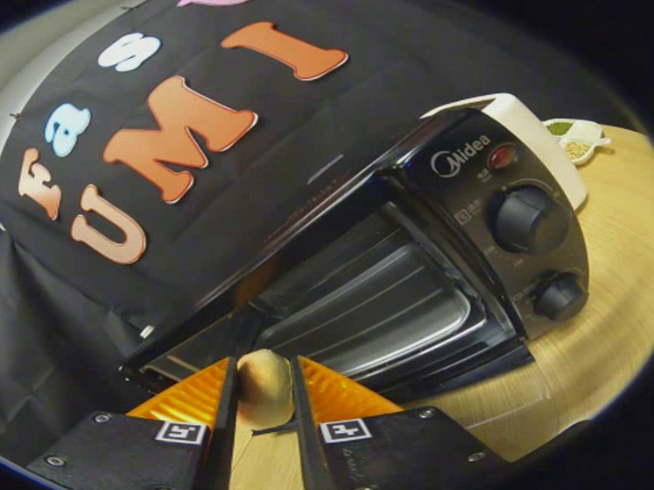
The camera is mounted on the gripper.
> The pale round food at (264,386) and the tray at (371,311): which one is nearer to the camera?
the pale round food
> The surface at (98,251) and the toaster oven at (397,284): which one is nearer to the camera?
the toaster oven at (397,284)
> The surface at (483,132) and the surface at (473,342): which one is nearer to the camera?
the surface at (483,132)
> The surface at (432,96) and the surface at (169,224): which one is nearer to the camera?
the surface at (432,96)
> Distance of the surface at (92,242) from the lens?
about 0.776 m
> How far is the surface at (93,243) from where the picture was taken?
about 0.778 m
